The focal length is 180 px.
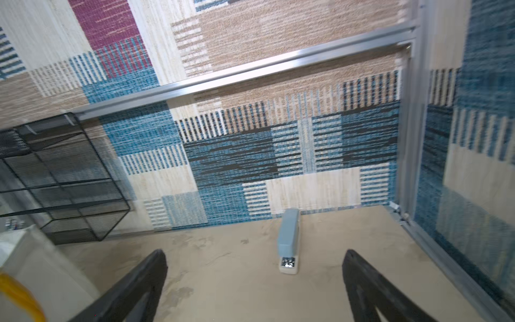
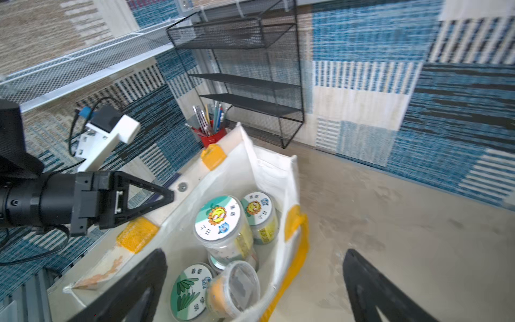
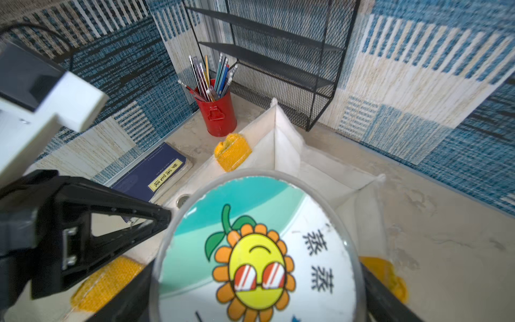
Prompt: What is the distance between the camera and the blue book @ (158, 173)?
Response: 18.3 inches

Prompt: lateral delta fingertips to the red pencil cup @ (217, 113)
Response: left by 4.0 inches

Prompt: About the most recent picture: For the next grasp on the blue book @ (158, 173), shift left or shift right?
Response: left

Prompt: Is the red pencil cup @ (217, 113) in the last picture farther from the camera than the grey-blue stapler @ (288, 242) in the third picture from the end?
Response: yep

